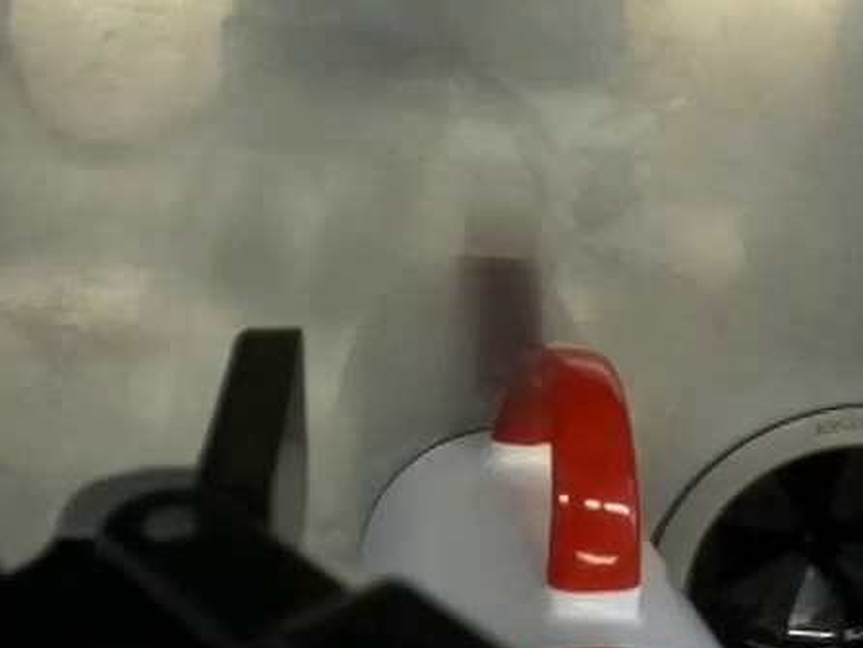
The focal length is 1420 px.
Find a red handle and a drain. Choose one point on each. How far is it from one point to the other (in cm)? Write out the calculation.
Red handle: at (567, 414), depth ≈ 29.7 cm
Drain: at (860, 536), depth ≈ 40.5 cm
Offset in the image plane ≈ 10.7 cm
Depth offset = 40.5 - 29.7 = 10.8 cm
Total distance = √(offset in the image plane² + depth offset²) = √(10.7² + 10.8²) = 15.2 cm
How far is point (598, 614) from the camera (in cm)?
28.3
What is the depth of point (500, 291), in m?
0.357
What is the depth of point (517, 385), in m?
0.360
